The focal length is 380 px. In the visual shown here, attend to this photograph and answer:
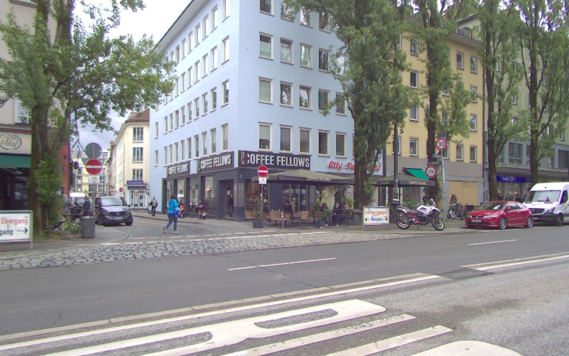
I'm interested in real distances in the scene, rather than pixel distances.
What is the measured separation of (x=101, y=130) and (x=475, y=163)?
120 feet

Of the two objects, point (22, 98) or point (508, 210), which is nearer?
point (22, 98)

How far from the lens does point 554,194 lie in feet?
77.1

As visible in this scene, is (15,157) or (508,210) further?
(508,210)

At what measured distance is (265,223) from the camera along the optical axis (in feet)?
64.5

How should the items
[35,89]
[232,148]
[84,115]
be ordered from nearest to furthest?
[35,89] < [84,115] < [232,148]

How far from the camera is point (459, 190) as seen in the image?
37851 millimetres

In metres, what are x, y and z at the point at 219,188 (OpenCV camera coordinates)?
(-4.66, 0.72, 26.59)

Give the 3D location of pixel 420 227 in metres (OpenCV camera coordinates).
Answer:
(6.06, 2.16, 17.46)

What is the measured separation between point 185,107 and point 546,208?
26.6 metres

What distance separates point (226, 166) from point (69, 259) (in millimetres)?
16563

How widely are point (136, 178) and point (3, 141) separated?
3617cm

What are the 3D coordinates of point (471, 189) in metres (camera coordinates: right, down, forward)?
(18.49, 1.17, 38.99)

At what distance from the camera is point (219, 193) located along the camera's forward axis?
87.0 feet

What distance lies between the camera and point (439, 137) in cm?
2010

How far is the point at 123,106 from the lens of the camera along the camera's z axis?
1458cm

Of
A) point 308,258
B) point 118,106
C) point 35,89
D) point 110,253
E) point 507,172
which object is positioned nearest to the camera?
point 308,258

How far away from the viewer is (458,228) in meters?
17.8

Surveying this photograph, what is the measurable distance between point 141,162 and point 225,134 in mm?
32370

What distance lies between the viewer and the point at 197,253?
10017mm

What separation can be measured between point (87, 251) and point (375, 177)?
19802 mm

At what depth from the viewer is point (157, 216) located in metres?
31.9
